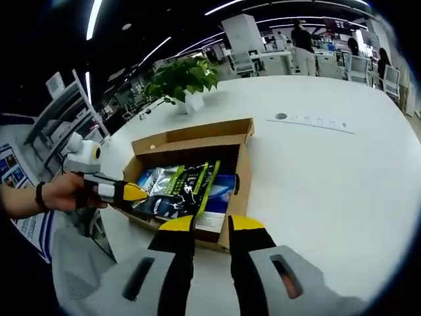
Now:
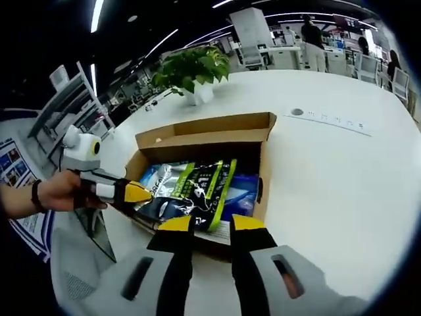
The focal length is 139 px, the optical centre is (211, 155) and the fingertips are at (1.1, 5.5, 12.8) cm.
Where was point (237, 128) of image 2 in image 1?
[221, 133]
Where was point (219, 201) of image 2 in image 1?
[204, 195]
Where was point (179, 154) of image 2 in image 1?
[171, 158]
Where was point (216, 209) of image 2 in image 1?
[201, 202]
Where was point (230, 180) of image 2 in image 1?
[214, 178]
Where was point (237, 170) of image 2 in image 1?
[220, 170]
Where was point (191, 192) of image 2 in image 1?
[181, 190]
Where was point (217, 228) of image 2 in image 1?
[201, 217]
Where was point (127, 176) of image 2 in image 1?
[125, 178]
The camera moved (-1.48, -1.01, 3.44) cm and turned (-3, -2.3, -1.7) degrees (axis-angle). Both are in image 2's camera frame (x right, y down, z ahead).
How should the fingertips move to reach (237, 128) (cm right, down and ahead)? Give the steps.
In image 1: (221, 133)
Lens distortion: small
Without the rotation = (221, 133) rotated by (3, 2.3, 1.7) degrees = (228, 126)
Shift in x = 228 - 237 = -9 px, too small to triangulate
Estimated depth ≈ 34.4 cm
Right of the camera ≈ 6.8 cm
Down from the camera ≈ -7.1 cm
From the fingertips = (right, down, depth) - fingertips = (6.8, -7.1, 34.4) - (1.1, 5.5, 12.8) = (5.7, -12.6, 21.6) cm
If I closed now, would that point be between the fingertips? no
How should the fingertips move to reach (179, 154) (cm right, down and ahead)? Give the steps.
In image 1: (171, 158)
Lens distortion: small
Without the rotation = (171, 158) rotated by (3, 2.3, 1.7) degrees = (177, 150)
Shift in y = 150 - 154 = -4 px, too small to triangulate
Estimated depth ≈ 26.9 cm
Right of the camera = (x - centre x) × depth / focal length = (179 - 211) × 26.9 / 139 = -6.2 cm
Down from the camera = (y - centre y) × depth / focal length = (154 - 155) × 26.9 / 139 = -0.2 cm
From the fingertips = (right, down, depth) - fingertips = (-6.2, -0.2, 26.9) - (1.1, 5.5, 12.8) = (-7.3, -5.7, 14.1) cm
If I closed now, would that point be between the fingertips? no
